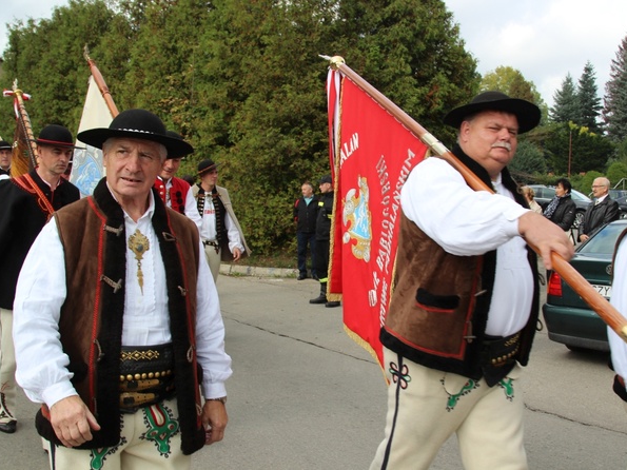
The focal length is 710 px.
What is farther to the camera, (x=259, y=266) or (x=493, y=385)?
(x=259, y=266)

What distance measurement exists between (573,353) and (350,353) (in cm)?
238

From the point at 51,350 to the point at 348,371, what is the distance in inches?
183

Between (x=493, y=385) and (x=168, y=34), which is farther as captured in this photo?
(x=168, y=34)

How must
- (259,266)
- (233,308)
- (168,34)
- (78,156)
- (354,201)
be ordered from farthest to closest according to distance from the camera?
(168,34) > (259,266) > (233,308) > (78,156) > (354,201)

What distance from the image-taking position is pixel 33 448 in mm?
4797

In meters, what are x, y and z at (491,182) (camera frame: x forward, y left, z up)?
(2.98, -0.75, 0.22)

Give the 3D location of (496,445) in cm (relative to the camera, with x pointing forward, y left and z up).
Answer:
(284, -74, -84)

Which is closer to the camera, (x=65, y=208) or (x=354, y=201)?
(x=65, y=208)

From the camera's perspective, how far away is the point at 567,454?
463 centimetres

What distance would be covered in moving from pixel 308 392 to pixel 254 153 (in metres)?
9.30

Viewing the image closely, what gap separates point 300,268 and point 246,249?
4.88 m

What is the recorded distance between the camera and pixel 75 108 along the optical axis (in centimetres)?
2587

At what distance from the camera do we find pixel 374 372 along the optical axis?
6713mm

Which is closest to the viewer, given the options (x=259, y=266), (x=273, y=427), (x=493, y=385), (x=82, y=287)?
(x=82, y=287)

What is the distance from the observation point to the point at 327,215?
37.9 ft

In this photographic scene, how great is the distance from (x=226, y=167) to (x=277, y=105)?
1.84 metres

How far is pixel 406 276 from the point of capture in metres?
2.92

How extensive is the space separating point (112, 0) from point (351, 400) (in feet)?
76.0

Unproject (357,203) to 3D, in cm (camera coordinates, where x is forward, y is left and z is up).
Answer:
(425, -26, 19)

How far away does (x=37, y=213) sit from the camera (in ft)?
16.1

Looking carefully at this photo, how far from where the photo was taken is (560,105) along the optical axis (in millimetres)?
73661

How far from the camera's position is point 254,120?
14893 mm
